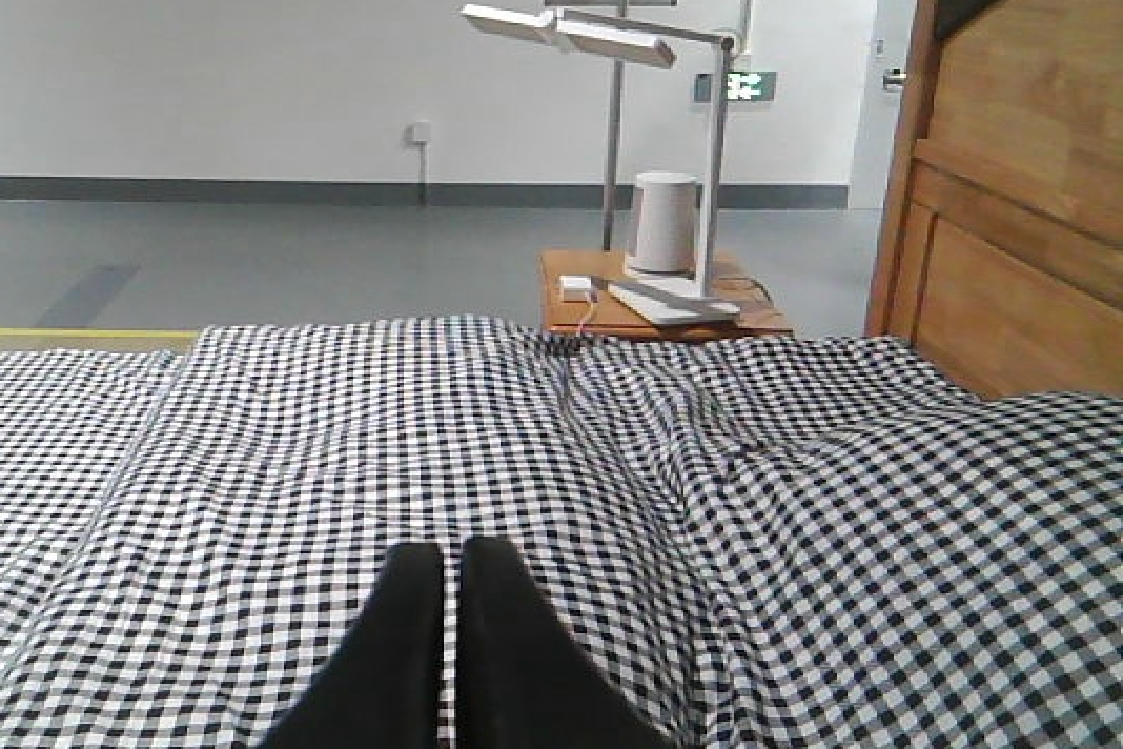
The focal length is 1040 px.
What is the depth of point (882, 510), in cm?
84.8
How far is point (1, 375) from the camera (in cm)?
143.6
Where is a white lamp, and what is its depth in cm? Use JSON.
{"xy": [598, 32], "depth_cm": 150.3}
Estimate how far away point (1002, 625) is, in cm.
70.3
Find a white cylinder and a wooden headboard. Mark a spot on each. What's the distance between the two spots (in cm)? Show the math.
White cylinder: at (665, 221), depth: about 188.5 cm
Wooden headboard: at (1008, 181), depth: about 122.4 cm
Gap across the image: about 26.5 cm
Depth gap = 188.5 - 122.4 = 66.1 cm
Total distance = sqrt(gap across the image^2 + depth gap^2) = sqrt(26.5^2 + 66.1^2) = 71.2 cm
